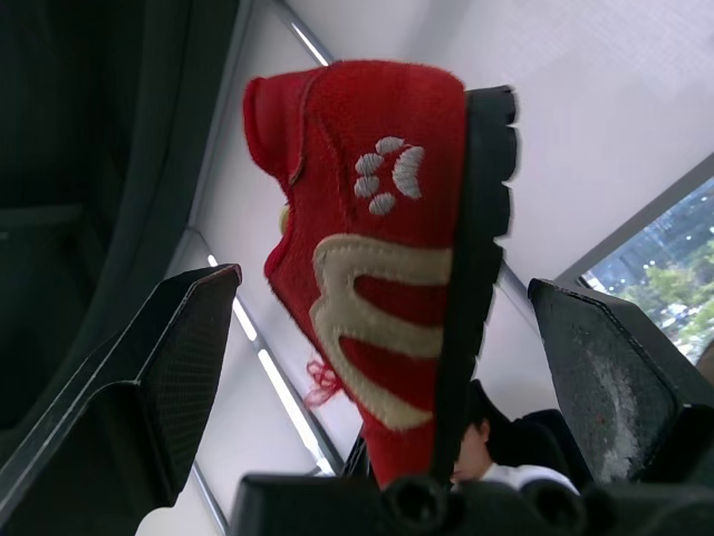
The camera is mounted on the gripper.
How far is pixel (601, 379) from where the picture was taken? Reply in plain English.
Relative to the camera, pixel (601, 379) sits at a depth of 0.07 m.
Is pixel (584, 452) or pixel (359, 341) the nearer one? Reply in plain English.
In the comparison between pixel (584, 452) and pixel (359, 341), the closer to the camera is pixel (584, 452).
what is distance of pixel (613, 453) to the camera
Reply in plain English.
The distance from the camera to pixel (613, 453) is 0.07 m.
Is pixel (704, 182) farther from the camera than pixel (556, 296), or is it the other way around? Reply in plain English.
Between pixel (704, 182) and pixel (556, 296), the greater distance from the camera belongs to pixel (704, 182).
